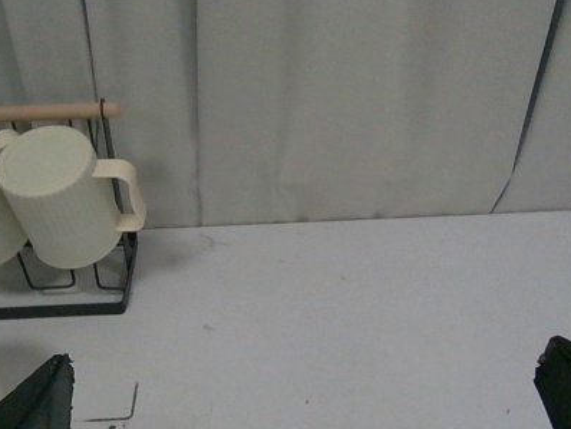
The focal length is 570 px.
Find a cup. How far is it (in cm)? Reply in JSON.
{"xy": [55, 182], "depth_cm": 42.2}
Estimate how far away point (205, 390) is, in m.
0.441
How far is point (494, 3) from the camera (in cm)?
50.8
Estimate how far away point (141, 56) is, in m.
0.525
